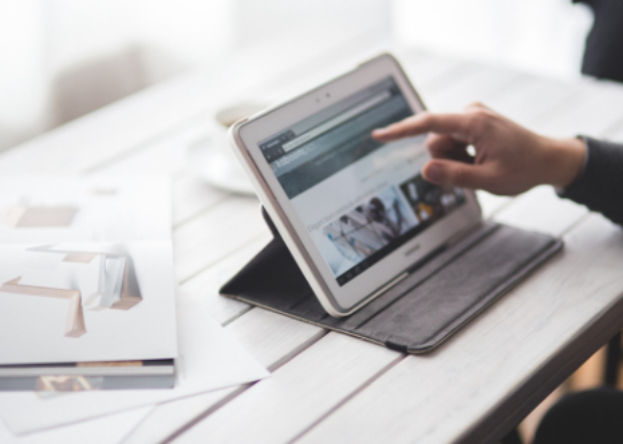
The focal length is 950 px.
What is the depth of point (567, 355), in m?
0.728
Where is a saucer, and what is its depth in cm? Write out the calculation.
Position in the image: (217, 166)
Edge pixels: (190, 145), (253, 195)
Apparent span = sqrt((253 - 190)^2 + (195 - 145)^2) = 80 px
Real span ≈ 8.4 cm
Depth = focal length * real span / apparent span = 950 * 8.4 / 80 = 99.8 cm
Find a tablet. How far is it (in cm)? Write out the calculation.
Position in the image: (351, 183)
Edge pixels: (306, 92), (397, 282)
Apparent span = sqrt((397 - 306)^2 + (282 - 92)^2) = 211 px
Real span ≈ 17.8 cm
Depth = focal length * real span / apparent span = 950 * 17.8 / 211 = 80.1 cm
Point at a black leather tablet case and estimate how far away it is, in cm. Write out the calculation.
Position in the image: (410, 297)
Edge pixels: (223, 294), (560, 246)
Apparent span = sqrt((560 - 223)^2 + (294 - 246)^2) = 340 px
Real span ≈ 28.3 cm
Depth = focal length * real span / apparent span = 950 * 28.3 / 340 = 79.1 cm
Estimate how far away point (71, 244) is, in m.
0.799
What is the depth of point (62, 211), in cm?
85.2
